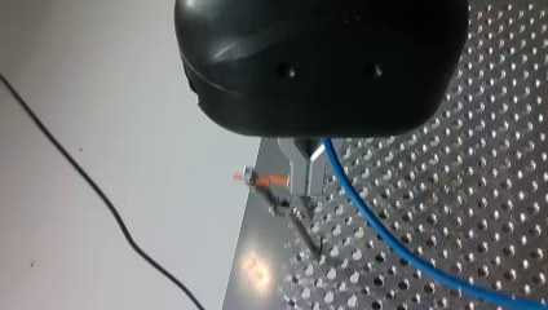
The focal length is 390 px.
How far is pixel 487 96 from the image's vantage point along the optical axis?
383 millimetres

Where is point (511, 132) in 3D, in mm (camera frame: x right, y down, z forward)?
(214, -32, 363)

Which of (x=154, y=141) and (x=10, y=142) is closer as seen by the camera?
(x=154, y=141)

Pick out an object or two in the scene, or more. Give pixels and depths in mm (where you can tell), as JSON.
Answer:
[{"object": "cable", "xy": [380, 233]}, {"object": "thin post", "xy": [301, 229], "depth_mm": 292}]

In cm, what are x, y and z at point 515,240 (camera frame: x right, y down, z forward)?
(19.3, 6.0, 32.2)

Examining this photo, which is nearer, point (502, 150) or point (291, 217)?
point (291, 217)

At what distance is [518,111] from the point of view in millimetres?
370

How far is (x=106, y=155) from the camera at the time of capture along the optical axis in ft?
3.961

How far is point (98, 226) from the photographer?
1.110m

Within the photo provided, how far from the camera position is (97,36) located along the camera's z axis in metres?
1.431

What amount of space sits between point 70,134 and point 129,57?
32.8 centimetres

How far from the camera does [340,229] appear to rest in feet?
1.182

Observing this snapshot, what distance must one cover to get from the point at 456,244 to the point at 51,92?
1.433 meters

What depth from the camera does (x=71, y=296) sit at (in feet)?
3.440

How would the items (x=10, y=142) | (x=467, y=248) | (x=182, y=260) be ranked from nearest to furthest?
(x=467, y=248), (x=182, y=260), (x=10, y=142)

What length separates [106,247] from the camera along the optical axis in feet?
3.540

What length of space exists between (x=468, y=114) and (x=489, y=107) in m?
0.020

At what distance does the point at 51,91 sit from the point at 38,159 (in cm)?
26.8
